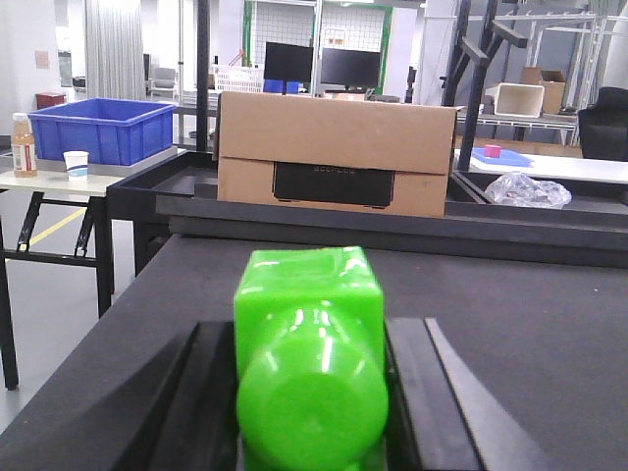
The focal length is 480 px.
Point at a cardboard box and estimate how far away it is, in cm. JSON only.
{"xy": [290, 151], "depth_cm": 94.3}
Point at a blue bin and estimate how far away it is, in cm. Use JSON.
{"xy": [121, 131], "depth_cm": 148.5}
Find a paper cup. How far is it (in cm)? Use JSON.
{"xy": [77, 159], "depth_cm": 141.9}
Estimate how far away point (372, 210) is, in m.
0.969
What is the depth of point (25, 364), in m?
1.896
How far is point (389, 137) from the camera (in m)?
0.938
